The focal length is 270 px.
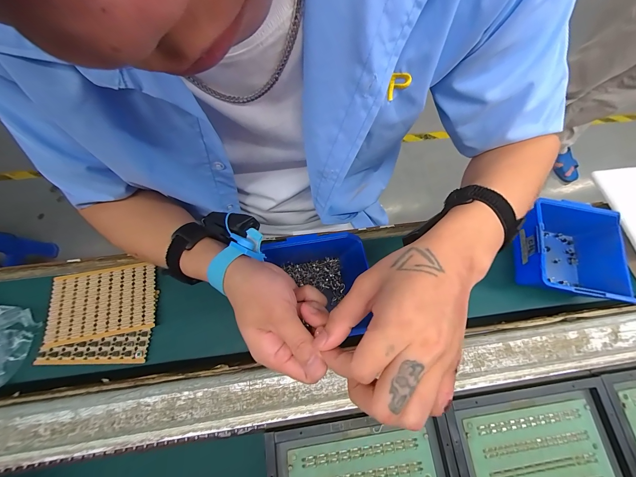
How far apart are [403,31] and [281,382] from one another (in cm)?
31.1

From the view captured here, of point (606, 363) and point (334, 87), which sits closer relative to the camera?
point (334, 87)

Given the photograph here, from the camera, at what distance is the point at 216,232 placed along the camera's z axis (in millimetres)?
307

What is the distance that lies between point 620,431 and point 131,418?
0.489 meters

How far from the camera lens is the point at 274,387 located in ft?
0.893

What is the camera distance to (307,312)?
23.3cm

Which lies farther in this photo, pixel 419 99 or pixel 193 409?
pixel 193 409

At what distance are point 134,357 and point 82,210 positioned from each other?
0.611ft

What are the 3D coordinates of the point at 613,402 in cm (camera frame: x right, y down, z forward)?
(31.2, 17.3, 28.8)

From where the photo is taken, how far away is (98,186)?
0.292m

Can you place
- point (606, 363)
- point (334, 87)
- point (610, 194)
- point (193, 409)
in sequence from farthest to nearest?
point (610, 194) → point (606, 363) → point (193, 409) → point (334, 87)

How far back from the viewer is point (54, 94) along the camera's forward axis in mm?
197

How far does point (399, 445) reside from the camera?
269mm

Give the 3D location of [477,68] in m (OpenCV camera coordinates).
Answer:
(0.128, -0.137, 0.219)

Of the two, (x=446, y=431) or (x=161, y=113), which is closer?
(x=161, y=113)

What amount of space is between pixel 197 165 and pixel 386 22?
0.227 meters

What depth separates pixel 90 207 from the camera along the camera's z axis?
0.318m

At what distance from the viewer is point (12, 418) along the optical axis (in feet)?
0.822

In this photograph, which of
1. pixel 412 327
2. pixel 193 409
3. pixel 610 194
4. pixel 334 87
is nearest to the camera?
pixel 412 327

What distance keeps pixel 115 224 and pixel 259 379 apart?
0.239 m

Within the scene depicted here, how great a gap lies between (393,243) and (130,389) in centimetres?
35.8

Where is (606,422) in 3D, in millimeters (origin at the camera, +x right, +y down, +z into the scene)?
(302, 193, 284)

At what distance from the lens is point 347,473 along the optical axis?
26.0 cm
